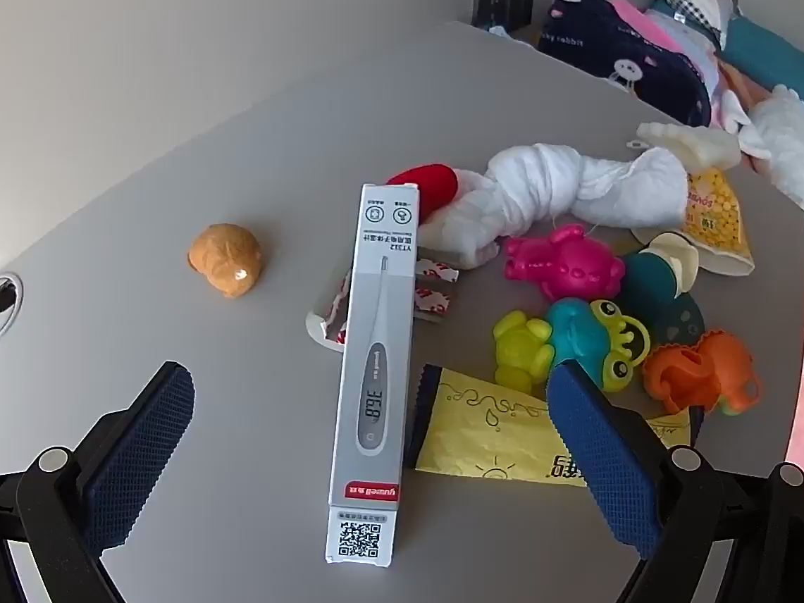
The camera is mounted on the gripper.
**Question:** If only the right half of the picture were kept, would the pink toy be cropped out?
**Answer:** No

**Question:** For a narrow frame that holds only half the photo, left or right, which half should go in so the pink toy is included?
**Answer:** Right

